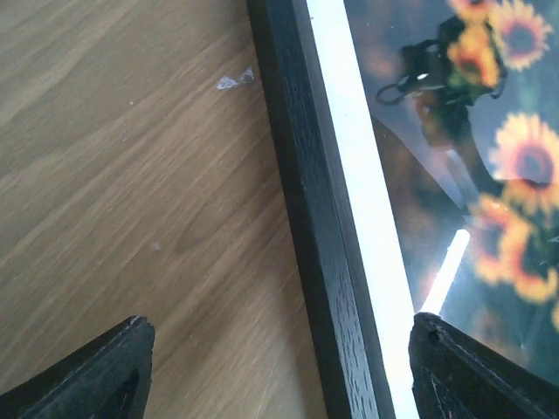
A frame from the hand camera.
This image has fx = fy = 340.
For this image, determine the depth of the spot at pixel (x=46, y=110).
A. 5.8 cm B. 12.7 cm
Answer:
B.
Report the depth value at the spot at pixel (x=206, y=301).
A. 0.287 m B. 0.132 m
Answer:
B.
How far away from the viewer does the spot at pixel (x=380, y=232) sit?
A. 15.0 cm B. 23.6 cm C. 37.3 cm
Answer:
A.
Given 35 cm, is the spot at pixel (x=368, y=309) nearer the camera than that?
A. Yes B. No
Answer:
A.
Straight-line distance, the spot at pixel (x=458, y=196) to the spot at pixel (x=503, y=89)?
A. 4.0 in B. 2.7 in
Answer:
B.
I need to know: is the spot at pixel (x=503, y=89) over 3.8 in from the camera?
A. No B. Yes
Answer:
B.
